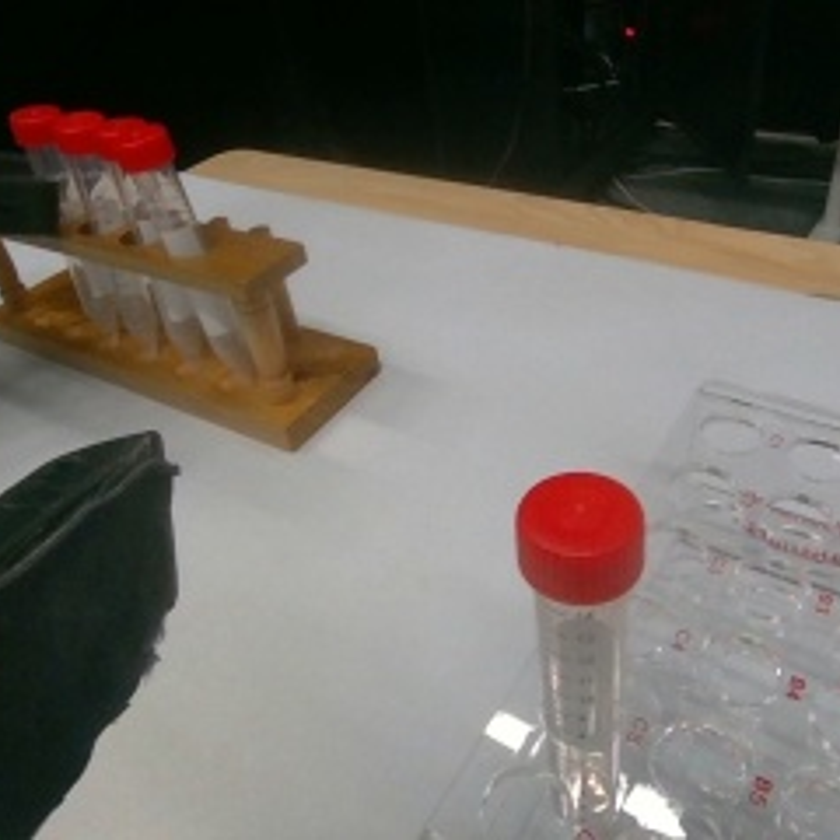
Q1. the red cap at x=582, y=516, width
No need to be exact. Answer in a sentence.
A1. The width of the red cap at x=582, y=516 is 2 centimeters.

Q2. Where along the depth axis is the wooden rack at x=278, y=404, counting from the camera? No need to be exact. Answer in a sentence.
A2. The distance from the camera to the wooden rack at x=278, y=404 is 34 centimeters.

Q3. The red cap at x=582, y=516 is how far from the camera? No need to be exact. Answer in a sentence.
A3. In this image, the depth of the red cap at x=582, y=516 is roughly 12 centimeters.

